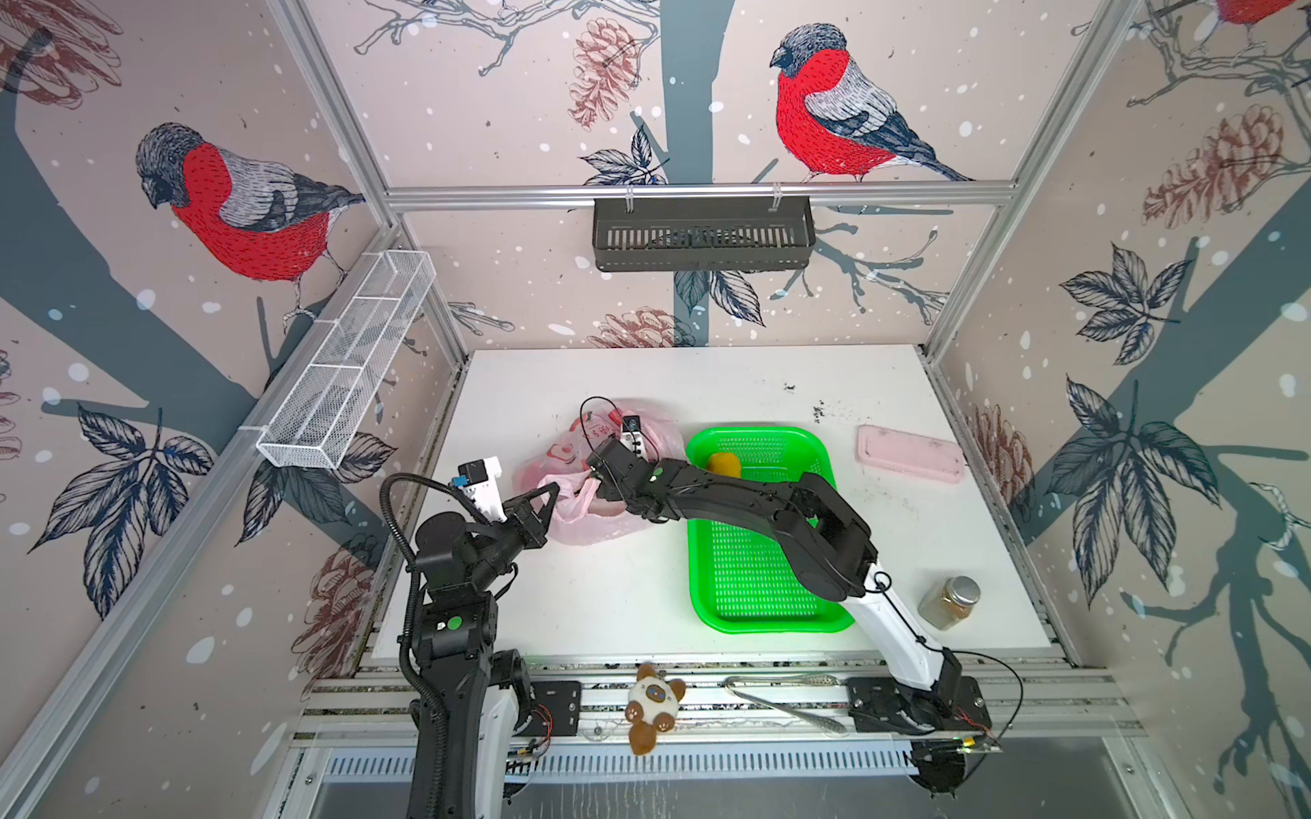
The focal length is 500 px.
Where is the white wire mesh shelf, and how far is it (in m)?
(315, 422), 0.718 m
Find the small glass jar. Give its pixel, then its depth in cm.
(954, 602), 75.3 cm
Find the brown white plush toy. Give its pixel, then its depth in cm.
(654, 701), 72.6 cm
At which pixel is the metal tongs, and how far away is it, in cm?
(729, 683), 77.0 cm
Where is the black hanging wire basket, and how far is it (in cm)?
(630, 234), 97.4 cm
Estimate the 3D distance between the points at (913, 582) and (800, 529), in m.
0.485
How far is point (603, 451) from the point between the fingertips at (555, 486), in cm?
9.7
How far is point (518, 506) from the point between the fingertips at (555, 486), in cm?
10.2
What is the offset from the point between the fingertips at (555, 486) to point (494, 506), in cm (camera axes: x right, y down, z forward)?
-6.4, 1.1, -8.5
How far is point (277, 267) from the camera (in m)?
0.738
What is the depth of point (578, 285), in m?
1.154
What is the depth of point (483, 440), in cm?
109.4
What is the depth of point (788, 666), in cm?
80.9
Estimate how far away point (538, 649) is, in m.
0.808
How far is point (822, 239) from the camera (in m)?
1.074
